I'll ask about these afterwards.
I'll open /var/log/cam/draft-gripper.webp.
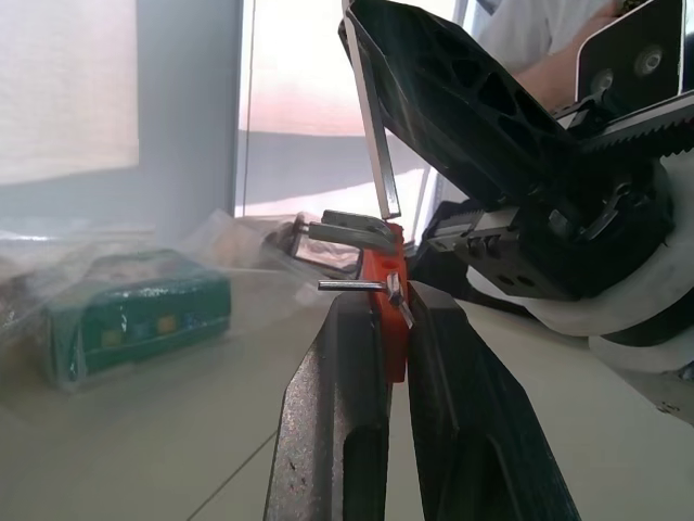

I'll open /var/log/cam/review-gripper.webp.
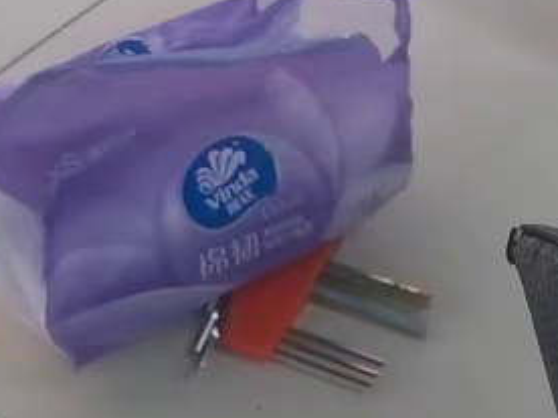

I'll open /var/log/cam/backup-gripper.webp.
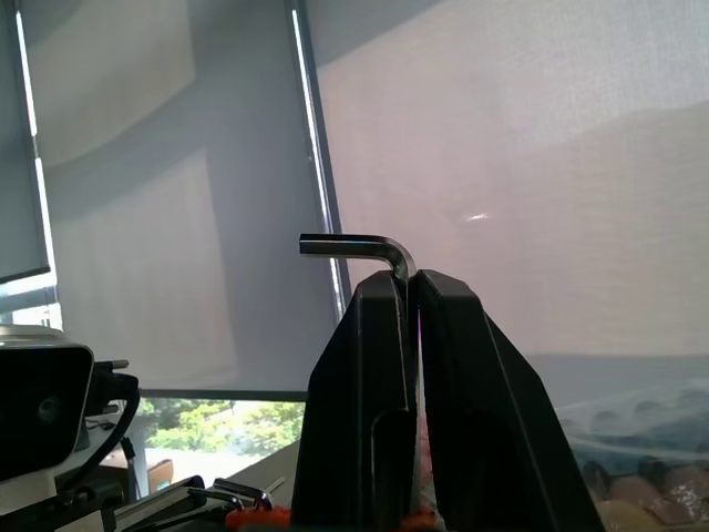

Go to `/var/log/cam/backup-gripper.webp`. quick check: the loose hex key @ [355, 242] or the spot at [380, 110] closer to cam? the loose hex key @ [355, 242]
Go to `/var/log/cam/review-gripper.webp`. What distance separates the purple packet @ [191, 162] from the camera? 21.1 centimeters
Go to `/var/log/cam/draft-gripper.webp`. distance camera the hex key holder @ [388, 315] 8.5 centimeters
